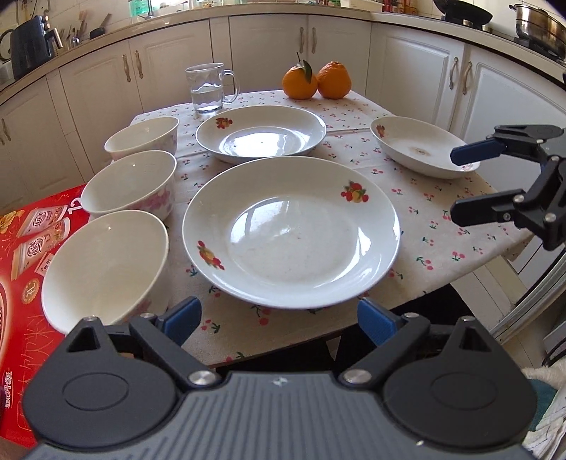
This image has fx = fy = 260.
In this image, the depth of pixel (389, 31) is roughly 91.6 centimetres.
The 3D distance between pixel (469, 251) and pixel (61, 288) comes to 36.8 centimetres.
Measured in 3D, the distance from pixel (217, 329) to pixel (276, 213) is 12.4 centimetres.
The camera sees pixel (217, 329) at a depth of 17.5 centimetres.
